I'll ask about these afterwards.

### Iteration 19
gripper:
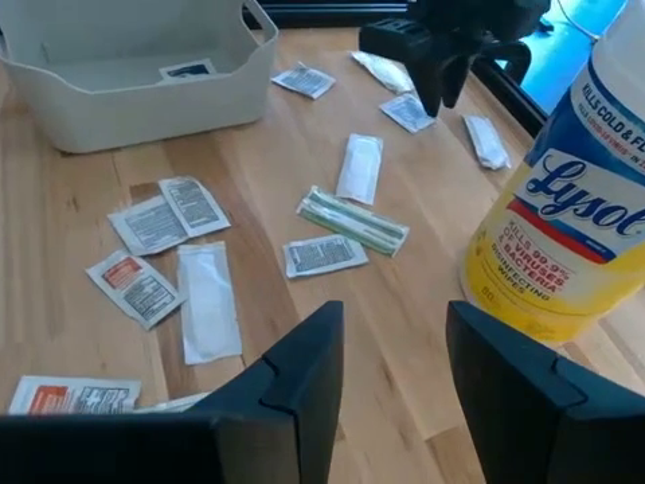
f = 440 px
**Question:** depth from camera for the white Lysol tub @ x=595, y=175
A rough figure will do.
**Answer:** approximately 209 millimeters


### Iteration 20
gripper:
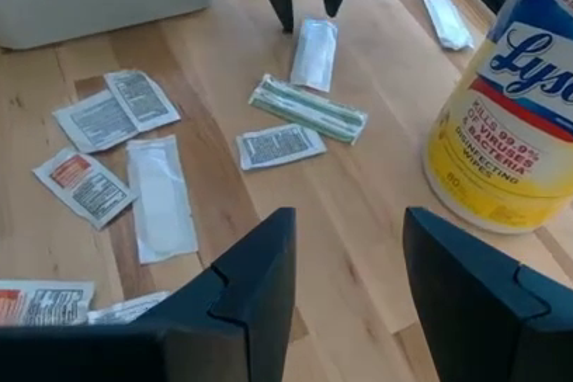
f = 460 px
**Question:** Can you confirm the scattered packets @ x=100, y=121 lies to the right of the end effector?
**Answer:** no

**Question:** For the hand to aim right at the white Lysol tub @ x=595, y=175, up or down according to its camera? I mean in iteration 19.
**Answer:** up

